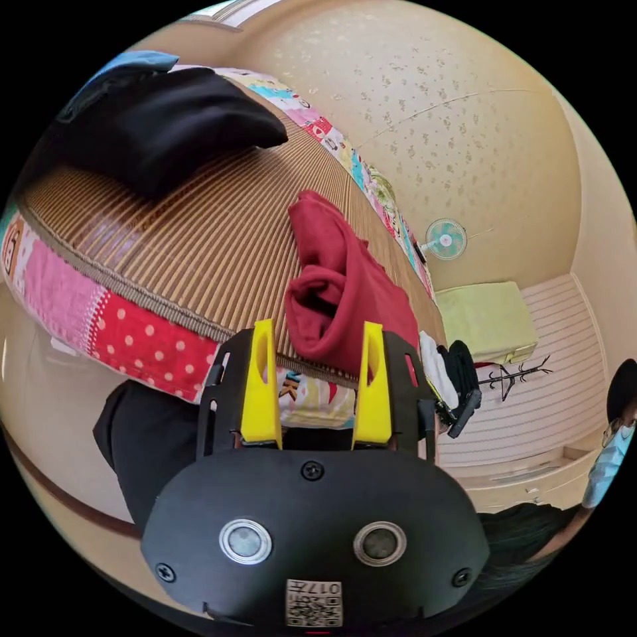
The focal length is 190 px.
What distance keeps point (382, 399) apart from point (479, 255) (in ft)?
8.174

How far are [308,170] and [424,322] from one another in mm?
840

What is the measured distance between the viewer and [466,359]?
2.617 feet

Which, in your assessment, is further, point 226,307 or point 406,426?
point 226,307

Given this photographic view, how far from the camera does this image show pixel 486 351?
5.371 ft

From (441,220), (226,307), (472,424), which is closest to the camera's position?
(226,307)

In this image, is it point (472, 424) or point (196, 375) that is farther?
point (472, 424)

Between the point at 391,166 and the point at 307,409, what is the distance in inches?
69.15

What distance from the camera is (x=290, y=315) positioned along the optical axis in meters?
0.215

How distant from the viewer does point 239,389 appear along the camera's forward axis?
7.6 centimetres

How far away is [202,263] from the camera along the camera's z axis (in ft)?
0.519

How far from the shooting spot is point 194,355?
143mm

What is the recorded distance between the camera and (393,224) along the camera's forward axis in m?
1.051

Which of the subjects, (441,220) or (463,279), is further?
(463,279)

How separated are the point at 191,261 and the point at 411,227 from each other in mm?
1972

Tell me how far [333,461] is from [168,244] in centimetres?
21.0

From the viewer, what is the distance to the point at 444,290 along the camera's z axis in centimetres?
220.9

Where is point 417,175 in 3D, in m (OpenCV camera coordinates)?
(0.805, -1.242, 1.133)

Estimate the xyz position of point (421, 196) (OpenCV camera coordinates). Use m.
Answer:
(0.899, -1.136, 1.285)

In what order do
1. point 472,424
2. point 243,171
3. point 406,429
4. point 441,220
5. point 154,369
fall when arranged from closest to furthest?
point 406,429, point 154,369, point 243,171, point 441,220, point 472,424

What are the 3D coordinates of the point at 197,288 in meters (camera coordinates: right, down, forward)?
(-0.114, -0.034, 0.150)

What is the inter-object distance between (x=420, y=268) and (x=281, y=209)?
1.360m

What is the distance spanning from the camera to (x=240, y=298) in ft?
0.599
